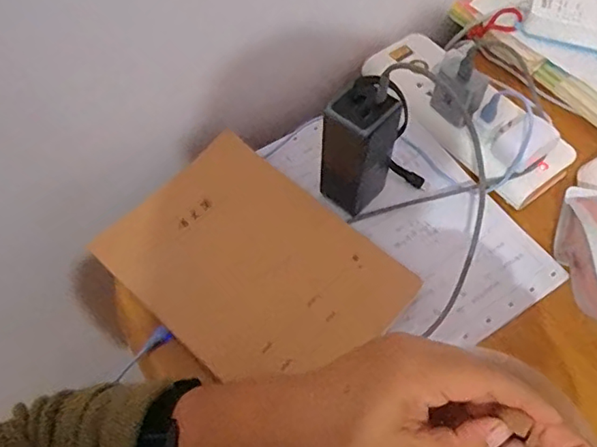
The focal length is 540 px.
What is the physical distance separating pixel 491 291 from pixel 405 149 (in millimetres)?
178

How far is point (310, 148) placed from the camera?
597 millimetres

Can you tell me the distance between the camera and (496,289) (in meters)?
0.52

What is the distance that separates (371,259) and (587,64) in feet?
1.18

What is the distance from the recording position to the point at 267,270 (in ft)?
1.65

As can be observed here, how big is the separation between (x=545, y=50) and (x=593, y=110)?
0.09 meters

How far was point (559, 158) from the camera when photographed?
551 mm

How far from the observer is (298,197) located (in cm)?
52.8

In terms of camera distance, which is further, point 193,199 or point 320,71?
point 320,71

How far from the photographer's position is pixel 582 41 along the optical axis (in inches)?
24.83

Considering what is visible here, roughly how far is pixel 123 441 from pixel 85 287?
353 mm

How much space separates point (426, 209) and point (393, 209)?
0.109 feet

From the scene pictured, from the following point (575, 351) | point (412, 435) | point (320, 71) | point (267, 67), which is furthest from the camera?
point (320, 71)

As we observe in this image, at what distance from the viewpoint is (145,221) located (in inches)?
20.79

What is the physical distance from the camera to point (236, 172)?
0.54 m

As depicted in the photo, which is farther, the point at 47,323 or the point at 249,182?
the point at 47,323

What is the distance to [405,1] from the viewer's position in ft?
2.23

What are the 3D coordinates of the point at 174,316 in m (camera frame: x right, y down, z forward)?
(-0.112, 0.084, 0.487)

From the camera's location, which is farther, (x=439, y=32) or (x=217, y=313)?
(x=439, y=32)

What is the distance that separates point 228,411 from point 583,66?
1.823 ft

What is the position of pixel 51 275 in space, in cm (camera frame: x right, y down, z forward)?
(-28.4, 6.0, 62.1)

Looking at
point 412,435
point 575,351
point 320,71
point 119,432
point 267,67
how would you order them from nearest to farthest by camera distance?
point 412,435
point 119,432
point 575,351
point 267,67
point 320,71

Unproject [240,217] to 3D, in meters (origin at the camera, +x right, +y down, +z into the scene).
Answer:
(-0.056, -0.006, 0.526)
